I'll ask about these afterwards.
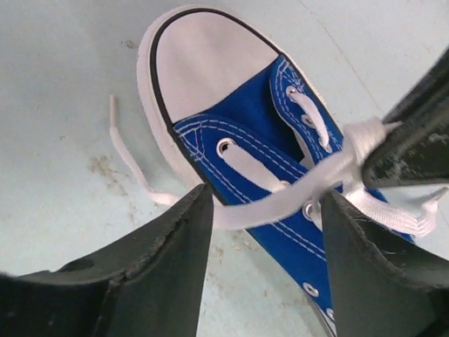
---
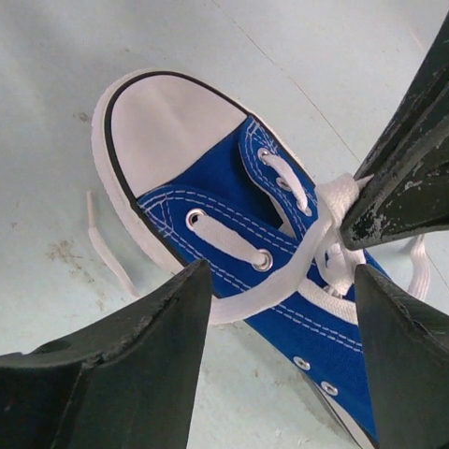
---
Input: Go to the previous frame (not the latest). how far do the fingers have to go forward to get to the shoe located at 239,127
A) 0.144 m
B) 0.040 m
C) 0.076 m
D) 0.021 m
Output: B
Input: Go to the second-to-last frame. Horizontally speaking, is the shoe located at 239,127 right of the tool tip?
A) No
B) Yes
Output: A
